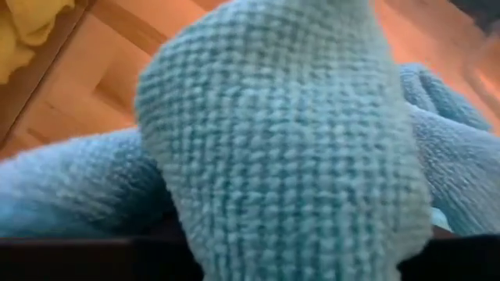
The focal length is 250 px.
**Question:** The gripper tips — how far from the teal towel @ (289, 140), in meters? Digits only.
**Answer:** 0.064

